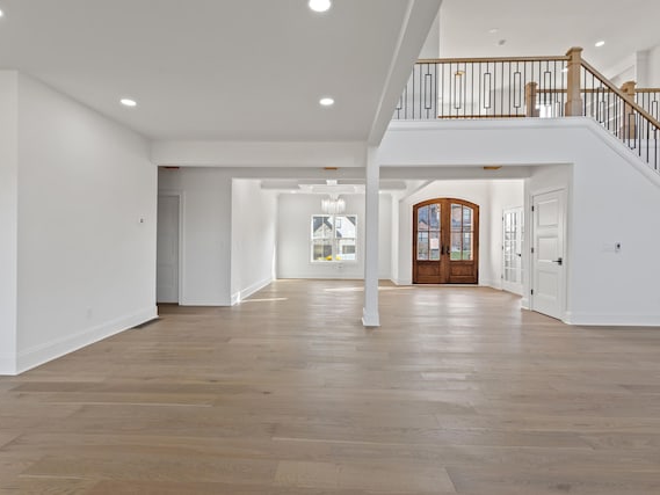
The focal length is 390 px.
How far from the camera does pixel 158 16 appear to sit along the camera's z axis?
258 cm

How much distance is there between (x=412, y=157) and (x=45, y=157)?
451cm

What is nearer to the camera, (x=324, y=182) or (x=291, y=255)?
(x=324, y=182)

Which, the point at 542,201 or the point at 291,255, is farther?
the point at 291,255

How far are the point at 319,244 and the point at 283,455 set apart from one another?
412 inches

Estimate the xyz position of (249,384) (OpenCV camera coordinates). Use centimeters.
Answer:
(-65, 112, 315)

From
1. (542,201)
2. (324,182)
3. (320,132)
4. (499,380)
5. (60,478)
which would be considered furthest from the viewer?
(324,182)

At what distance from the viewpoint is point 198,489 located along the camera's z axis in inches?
70.6

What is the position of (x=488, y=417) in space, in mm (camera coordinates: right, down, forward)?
(1051, 1128, 2568)

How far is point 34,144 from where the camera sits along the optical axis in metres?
3.57

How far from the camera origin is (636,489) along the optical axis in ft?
6.02

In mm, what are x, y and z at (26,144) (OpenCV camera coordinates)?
(-2755, -936, 3472)

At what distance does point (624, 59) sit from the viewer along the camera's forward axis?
9893mm

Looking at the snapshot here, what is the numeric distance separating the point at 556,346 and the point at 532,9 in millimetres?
7078

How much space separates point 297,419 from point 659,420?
2382 mm

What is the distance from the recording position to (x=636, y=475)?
6.39 feet

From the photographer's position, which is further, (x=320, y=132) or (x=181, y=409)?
(x=320, y=132)

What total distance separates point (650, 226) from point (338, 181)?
16.3 ft

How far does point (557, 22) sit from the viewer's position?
8389 mm

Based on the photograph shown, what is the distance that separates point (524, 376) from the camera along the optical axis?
339 centimetres

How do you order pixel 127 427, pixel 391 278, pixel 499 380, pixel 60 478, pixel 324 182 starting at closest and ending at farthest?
pixel 60 478 < pixel 127 427 < pixel 499 380 < pixel 324 182 < pixel 391 278

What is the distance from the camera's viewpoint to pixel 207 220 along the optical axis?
7124mm

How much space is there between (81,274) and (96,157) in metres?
1.38
